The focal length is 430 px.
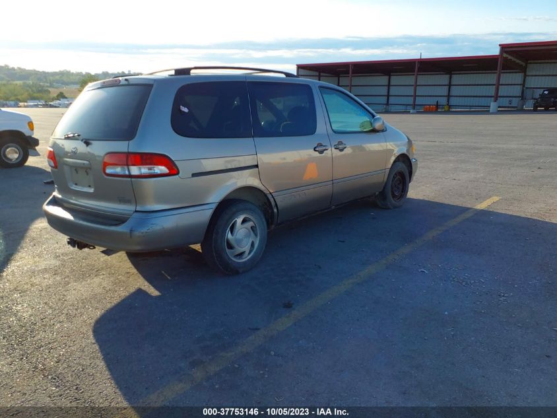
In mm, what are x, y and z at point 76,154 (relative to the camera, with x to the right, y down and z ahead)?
(-1812, -485, 3822)

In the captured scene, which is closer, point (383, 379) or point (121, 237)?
point (383, 379)

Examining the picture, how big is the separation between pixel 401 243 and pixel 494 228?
4.74 ft

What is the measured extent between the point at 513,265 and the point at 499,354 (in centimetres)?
174

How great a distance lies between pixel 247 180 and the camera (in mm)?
4098

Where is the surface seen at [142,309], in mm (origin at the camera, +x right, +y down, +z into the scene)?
(-1130, 832, 3538)

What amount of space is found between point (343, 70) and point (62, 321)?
53230 mm

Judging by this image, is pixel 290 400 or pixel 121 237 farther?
pixel 121 237

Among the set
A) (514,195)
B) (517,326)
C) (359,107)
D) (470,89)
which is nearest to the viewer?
(517,326)

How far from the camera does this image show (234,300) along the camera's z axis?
366 centimetres

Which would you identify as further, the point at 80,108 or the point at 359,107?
the point at 359,107

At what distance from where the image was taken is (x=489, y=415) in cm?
234

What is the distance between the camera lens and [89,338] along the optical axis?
313 cm

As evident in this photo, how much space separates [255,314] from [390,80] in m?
54.4

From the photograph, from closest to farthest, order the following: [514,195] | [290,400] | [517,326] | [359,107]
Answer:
[290,400], [517,326], [359,107], [514,195]

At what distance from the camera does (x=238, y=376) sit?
106 inches

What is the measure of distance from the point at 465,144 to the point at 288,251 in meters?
12.2

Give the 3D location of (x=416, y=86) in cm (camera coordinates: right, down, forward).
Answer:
(1609, -1428, 4958)

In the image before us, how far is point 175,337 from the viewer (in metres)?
3.13

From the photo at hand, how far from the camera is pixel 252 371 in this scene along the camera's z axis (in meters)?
2.74

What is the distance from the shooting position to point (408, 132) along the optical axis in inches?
813

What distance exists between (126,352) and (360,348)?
5.32 ft

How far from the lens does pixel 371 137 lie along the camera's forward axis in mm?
5694
